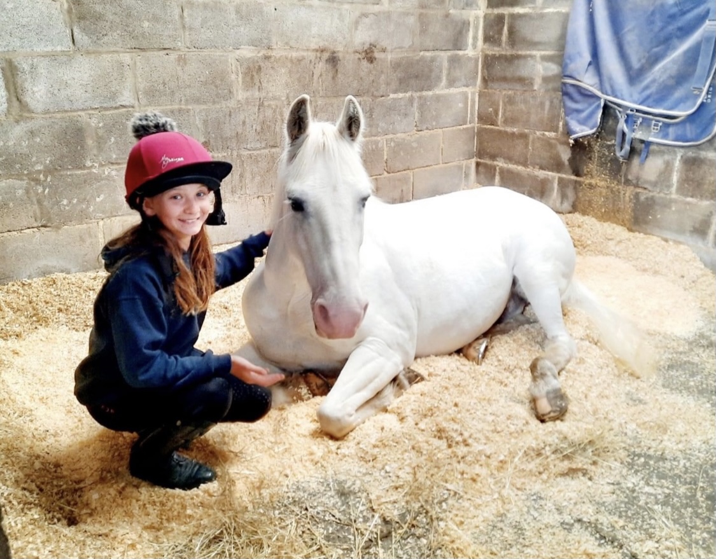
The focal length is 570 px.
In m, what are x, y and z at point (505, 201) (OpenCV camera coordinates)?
(0.70, -0.37, 2.70)

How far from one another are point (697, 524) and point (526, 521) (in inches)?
19.2

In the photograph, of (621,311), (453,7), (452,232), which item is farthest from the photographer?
(453,7)

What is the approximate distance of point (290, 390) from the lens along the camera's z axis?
2158 millimetres

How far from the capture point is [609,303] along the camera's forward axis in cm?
318

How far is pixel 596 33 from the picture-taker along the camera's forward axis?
149 inches

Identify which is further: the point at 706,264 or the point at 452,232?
the point at 706,264

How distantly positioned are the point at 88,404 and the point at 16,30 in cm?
210

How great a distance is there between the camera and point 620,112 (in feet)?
12.4

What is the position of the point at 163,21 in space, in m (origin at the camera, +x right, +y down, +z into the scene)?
(-1.07, -1.42, 3.11)

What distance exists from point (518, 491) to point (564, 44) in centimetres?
350

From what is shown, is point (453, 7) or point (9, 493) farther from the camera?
point (453, 7)

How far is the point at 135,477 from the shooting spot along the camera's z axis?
67.4 inches

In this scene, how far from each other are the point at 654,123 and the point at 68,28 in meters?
3.48

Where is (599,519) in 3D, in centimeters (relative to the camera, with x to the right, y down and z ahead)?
(68, 68, 159)

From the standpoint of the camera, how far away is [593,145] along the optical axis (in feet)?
13.4

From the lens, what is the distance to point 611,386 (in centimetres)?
230

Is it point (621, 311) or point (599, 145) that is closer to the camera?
point (621, 311)

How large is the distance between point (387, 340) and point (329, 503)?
68 centimetres

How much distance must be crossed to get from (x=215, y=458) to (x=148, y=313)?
0.61m

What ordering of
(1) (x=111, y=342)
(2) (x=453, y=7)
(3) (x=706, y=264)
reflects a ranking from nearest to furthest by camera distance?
(1) (x=111, y=342) < (3) (x=706, y=264) < (2) (x=453, y=7)

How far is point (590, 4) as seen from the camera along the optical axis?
12.5 ft

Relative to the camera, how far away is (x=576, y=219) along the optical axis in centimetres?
422
